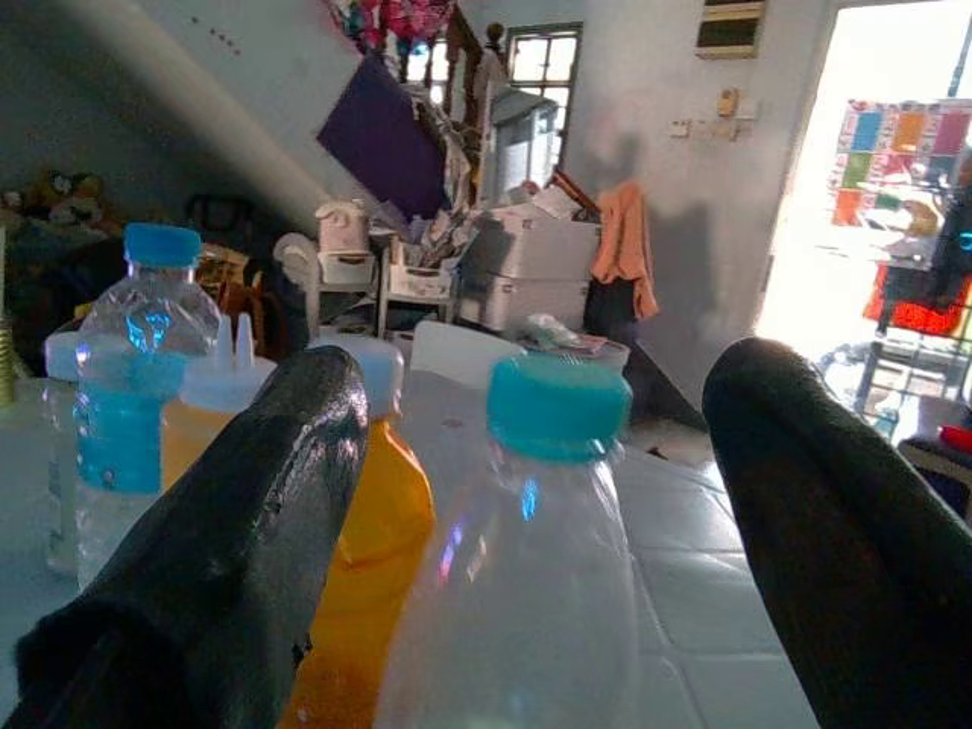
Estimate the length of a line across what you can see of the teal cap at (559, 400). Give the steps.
Actual span: about 2.1 cm
Edge pixels: (548, 459), (567, 360)
Apparent span = sqrt((567 - 548)^2 + (459 - 360)^2) = 101 px
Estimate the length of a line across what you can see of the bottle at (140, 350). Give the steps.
Actual span: about 15.1 cm
Edge pixels: (77, 526), (185, 229)
Apparent span = sqrt((185 - 77)^2 + (526 - 229)^2) = 316 px
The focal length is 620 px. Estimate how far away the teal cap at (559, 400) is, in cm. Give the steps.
Distance = focal length * actual span / apparent span = 620 * 2.1 / 101 = 12.9 cm
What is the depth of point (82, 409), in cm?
27.1
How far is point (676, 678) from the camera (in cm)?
34.3
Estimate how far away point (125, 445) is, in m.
0.27
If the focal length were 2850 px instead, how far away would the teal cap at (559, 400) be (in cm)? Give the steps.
Distance = focal length * actual span / apparent span = 2850 * 2.1 / 101 = 59.3 cm
